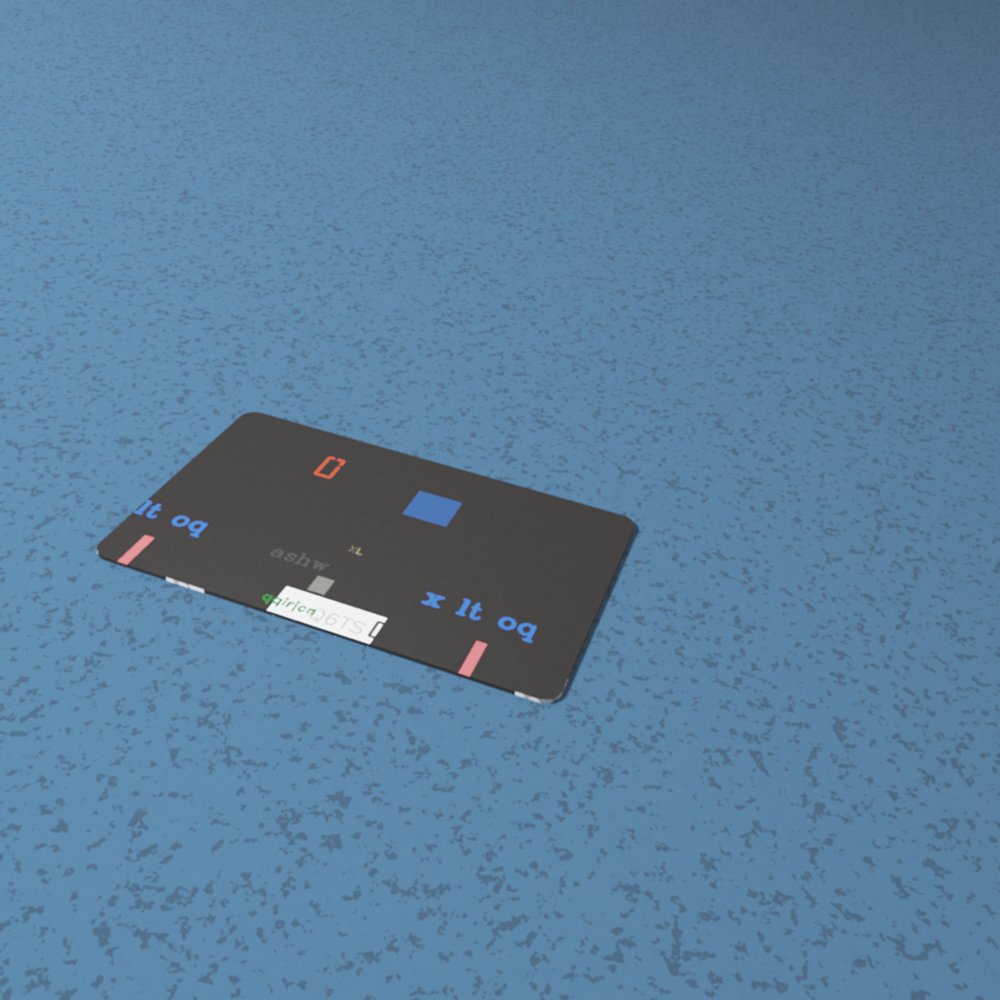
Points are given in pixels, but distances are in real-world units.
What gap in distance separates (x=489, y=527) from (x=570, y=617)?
2.8 cm

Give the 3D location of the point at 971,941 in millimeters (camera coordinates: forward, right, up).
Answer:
(147, 63, -59)

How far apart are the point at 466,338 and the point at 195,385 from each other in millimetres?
67

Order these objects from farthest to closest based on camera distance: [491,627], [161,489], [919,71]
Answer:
[919,71], [161,489], [491,627]

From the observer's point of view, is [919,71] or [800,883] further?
[919,71]

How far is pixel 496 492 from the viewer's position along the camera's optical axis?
21.9 cm

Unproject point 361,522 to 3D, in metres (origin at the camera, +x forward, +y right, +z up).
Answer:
(0.207, -0.026, -0.004)

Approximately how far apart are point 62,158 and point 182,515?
0.635 feet

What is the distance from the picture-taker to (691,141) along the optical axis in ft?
1.367

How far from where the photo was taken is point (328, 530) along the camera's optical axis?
20.4 cm

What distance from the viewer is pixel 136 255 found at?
0.292 metres

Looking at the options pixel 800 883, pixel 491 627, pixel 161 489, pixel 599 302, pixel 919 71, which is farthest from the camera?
pixel 919 71

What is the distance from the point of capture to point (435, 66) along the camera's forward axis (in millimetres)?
468

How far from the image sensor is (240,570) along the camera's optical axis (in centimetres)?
19.2

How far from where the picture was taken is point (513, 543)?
206mm

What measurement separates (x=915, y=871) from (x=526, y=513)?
93 millimetres

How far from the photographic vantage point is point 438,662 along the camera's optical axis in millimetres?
179

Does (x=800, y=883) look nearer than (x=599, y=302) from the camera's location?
Yes

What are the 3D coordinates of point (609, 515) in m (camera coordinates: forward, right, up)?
(0.216, 0.021, -0.003)

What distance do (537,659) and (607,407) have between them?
0.086m

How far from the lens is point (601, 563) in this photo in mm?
203

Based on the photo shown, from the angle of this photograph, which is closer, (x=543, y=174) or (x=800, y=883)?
(x=800, y=883)
